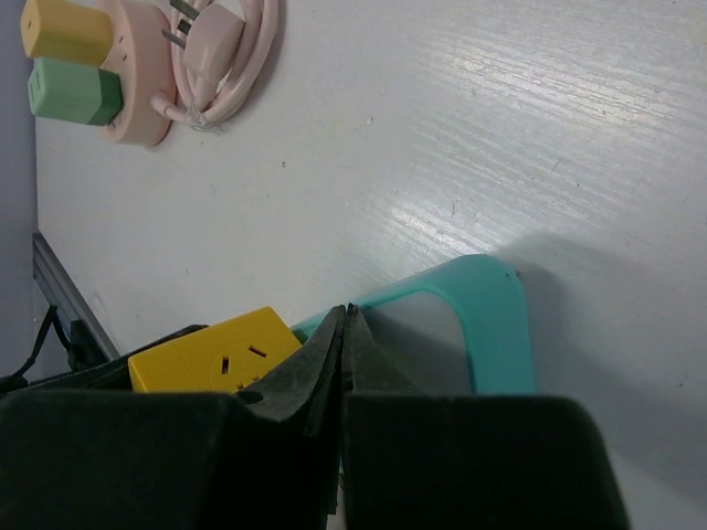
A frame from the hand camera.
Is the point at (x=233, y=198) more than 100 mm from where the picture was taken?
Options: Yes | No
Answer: Yes
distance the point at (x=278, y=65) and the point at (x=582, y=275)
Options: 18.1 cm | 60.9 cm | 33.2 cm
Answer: 18.1 cm
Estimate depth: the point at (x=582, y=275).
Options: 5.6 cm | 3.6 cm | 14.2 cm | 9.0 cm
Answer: 14.2 cm
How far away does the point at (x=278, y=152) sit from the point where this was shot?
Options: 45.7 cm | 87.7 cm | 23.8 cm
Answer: 23.8 cm
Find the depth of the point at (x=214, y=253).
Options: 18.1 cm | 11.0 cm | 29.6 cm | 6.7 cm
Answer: 29.6 cm
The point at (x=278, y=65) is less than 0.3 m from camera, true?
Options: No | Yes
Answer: Yes
